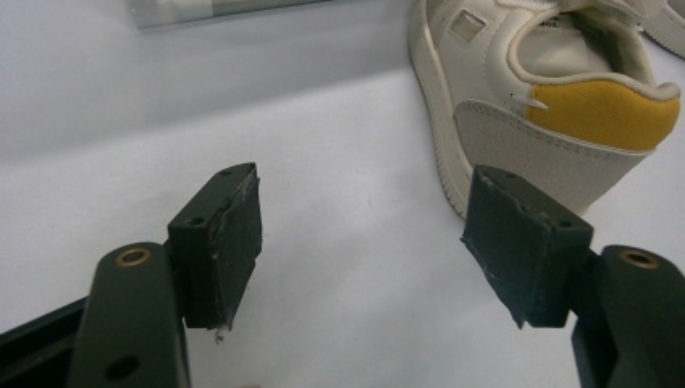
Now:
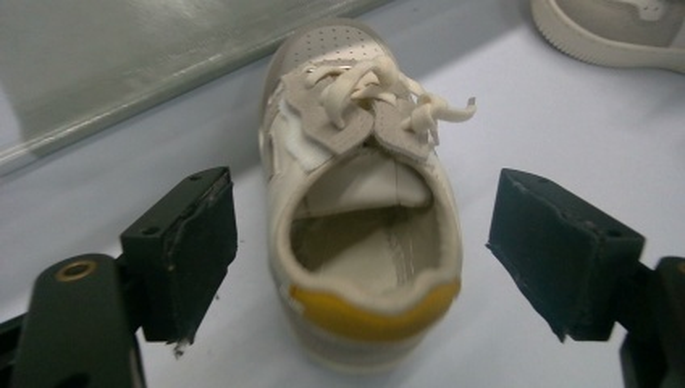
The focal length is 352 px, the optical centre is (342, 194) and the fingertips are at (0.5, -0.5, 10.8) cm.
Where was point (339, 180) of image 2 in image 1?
[535, 46]
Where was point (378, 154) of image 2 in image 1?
[572, 31]
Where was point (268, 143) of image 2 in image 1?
[454, 20]
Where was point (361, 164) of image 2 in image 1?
[556, 36]
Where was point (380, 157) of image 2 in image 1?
[573, 35]
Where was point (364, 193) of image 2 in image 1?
[557, 60]
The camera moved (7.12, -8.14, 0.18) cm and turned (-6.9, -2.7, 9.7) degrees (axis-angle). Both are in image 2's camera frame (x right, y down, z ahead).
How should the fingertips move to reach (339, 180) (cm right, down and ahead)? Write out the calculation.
Same point in image 1: (535, 46)
Lens distortion: small
Without the rotation = (535, 46) rotated by (6.9, 2.7, -9.7) degrees = (537, -47)
Disparity in y = -47 − 180 = -227 px
Pixels from centre = -47 − 194 = -241 px
Depth = (focal length × move down − pixels from centre × move ahead) ÷ disparity = (352 × (-8.14) − (-241) × 0.18) ÷ (-227) = (-2865.28 − (-43.38)) ÷ (-227) = -2821.9 ÷ (-227) = 12.4 cm
Right of the camera = (x − centre x) × depth ÷ focal length = (339 − 342) × 12.4 ÷ 352 = -0.1 cm
Down from the camera = (y − centre y) × depth ÷ focal length = (180 − 194) × 12.4 ÷ 352 = -0.5 cm
From the fingertips = (right, down, depth) − fingertips = (-0.1, -0.5, 12.4) − (0.5, -0.5, 10.8) = (-0.6, 0.0, 1.6) cm
Is that point where the fingertips would close? no
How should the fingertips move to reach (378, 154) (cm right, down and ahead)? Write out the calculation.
Same point in image 1: (572, 31)
Lens distortion: small
Without the rotation = (572, 31) rotated by (6.9, 2.7, -9.7) degrees = (577, -73)
Disparity in y = -73 − 154 = -227 px
Pixels from centre = -73 − 194 = -267 px
Depth = (focal length × move down − pixels from centre × move ahead) ÷ disparity = (352 × (-8.14) − (-267) × 0.18) ÷ (-227) = (-2865.28 − (-48.06)) ÷ (-227) = -2817.22 ÷ (-227) = 12.4 cm
Right of the camera = (x − centre x) × depth ÷ focal length = (378 − 342) × 12.4 ÷ 352 = 1.3 cm
Down from the camera = (y − centre y) × depth ÷ focal length = (154 − 194) × 12.4 ÷ 352 = -1.4 cm
From the fingertips = (right, down, depth) − fingertips = (1.3, -1.4, 12.4) − (0.5, -0.5, 10.8) = (0.8, -0.9, 1.6) cm
Is that point where the fingertips would close? no
